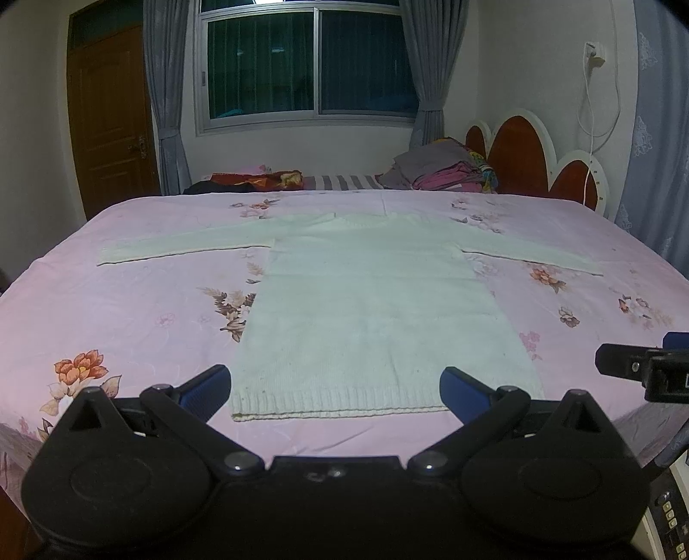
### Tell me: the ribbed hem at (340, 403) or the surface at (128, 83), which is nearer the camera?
the ribbed hem at (340, 403)

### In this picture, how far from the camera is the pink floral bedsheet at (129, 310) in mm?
412 mm

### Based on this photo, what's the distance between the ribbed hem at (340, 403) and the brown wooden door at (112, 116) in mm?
2621 mm

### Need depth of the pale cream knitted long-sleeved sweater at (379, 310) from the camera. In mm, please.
429 mm

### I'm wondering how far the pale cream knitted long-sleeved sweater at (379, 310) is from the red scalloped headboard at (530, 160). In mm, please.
1587 mm

